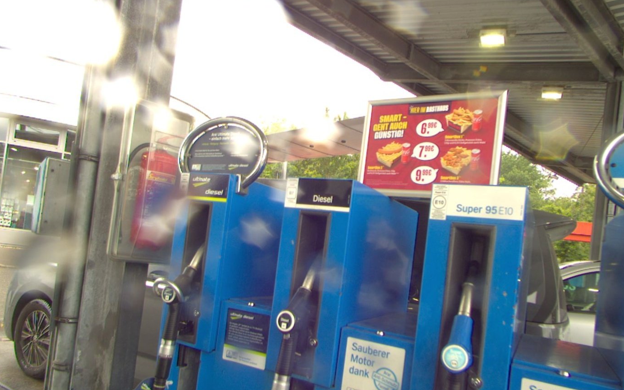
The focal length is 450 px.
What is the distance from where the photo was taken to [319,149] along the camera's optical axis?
15.1 meters

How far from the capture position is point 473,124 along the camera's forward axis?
48.7 inches

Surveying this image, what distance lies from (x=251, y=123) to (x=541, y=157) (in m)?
15.6

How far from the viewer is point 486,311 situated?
221 cm

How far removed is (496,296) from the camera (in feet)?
6.93

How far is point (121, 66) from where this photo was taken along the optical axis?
2.01m

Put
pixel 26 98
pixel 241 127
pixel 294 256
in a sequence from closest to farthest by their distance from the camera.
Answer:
pixel 241 127 → pixel 294 256 → pixel 26 98

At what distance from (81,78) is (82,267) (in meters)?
1.91

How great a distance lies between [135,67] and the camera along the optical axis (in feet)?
6.56

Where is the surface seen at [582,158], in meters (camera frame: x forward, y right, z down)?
(14.49, 8.34, -1.06)

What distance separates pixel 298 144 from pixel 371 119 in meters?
13.5

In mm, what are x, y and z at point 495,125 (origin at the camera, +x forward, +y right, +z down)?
(1183, 464, -167)

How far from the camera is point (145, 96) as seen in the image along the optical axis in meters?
1.96

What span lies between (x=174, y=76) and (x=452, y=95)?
123cm

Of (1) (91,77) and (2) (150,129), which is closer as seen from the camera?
(2) (150,129)

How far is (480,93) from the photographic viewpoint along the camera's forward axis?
1310 millimetres

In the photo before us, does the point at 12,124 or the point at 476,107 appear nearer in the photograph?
the point at 476,107

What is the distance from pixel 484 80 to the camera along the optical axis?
1336 mm

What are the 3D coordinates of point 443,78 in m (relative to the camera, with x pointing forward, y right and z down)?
(1.42, 0.40, -0.34)

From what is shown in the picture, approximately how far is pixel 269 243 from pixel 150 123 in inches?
33.8

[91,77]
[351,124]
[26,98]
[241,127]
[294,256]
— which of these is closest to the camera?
[351,124]

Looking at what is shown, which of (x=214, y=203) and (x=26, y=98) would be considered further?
(x=26, y=98)

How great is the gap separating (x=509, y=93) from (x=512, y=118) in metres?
0.10
